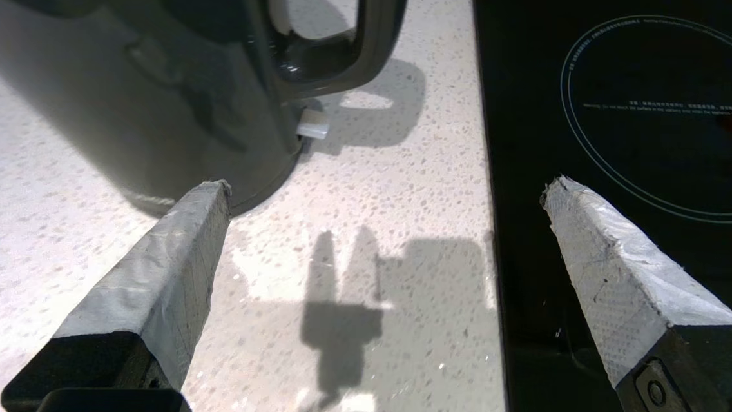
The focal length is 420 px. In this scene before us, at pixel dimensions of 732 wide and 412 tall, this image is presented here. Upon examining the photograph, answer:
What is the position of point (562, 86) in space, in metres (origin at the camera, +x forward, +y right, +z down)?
(0.334, 0.154, -0.094)

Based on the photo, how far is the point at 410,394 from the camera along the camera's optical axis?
0.241 m

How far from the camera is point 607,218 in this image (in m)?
0.101

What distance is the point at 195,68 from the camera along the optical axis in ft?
0.533

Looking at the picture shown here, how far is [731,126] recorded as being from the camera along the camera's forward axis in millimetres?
332

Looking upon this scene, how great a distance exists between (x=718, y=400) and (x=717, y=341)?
0.012m

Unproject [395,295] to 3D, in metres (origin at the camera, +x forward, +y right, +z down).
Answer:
(0.265, 0.019, 0.057)

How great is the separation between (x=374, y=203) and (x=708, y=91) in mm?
289

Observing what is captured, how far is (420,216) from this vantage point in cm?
28.8

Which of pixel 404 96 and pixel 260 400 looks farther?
pixel 404 96

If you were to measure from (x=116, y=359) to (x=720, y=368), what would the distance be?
97 millimetres

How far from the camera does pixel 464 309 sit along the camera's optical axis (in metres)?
0.265

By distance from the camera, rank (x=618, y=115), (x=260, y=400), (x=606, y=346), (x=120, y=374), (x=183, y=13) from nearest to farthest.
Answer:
(x=120, y=374) → (x=606, y=346) → (x=183, y=13) → (x=260, y=400) → (x=618, y=115)

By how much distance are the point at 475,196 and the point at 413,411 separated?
0.480ft

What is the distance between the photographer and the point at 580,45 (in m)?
0.353

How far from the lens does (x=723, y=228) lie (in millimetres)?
296

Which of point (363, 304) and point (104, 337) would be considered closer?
point (104, 337)

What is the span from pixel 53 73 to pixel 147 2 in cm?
4.7

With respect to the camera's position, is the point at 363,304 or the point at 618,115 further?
the point at 618,115

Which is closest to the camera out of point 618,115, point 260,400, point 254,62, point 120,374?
point 120,374

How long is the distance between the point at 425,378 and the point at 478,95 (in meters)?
0.214

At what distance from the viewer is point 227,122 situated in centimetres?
20.0

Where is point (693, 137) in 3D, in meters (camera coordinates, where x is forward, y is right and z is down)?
(0.325, 0.250, -0.052)
